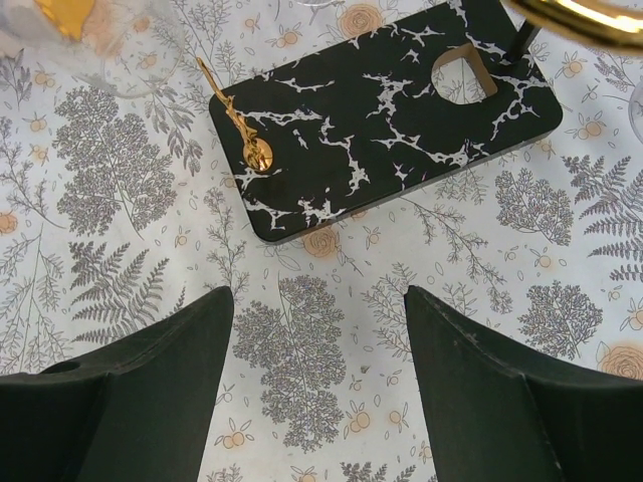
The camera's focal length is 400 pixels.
(1) camera to the spot at 153,387 distance pls
Tell me briefly.
Solution: Approximately 3.2 in.
(2) For the spot at 594,262 and the spot at 202,408, how much farther from the camera is the first? Tell me briefly.
Solution: Around 7.6 in, I think.
(3) Camera-to-spot at 209,17 range? Tell me briefly.
Solution: 14.5 in or so.
(4) Distance of the spot at 275,132 from the lens? Tell me briefly.
Solution: 12.6 in, roughly.
(5) At what distance from the camera does the spot at 139,287 appear? Tell me briefly.
Solution: 12.8 in or so.
(6) Work out how far the spot at 162,104 is from the camera's viewpoint. Tell me briefly.
Solution: That's 13.9 in.
(7) If you stretched a string from the spot at 275,132 straight to the spot at 153,387, how long would it be? Tell me briefly.
Solution: Around 10.6 in, point to point.
